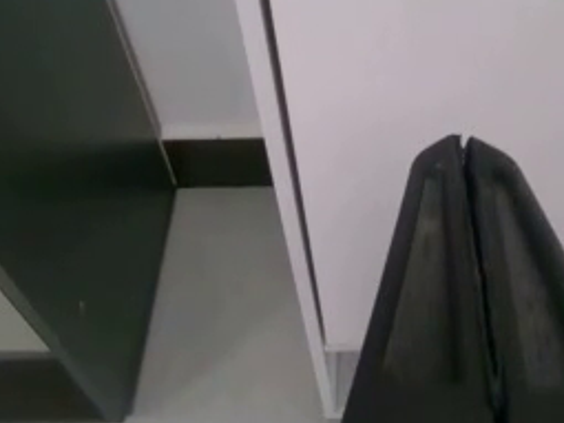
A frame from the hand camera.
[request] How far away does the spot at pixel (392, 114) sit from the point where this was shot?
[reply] 10.3 in
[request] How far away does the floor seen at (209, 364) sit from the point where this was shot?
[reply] 20.6 in
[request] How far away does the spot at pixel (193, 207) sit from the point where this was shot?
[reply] 23.6 in
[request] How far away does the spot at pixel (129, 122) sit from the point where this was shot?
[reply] 20.4 in
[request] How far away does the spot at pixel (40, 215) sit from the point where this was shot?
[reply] 15.7 in
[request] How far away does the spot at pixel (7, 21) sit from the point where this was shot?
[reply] 14.5 in
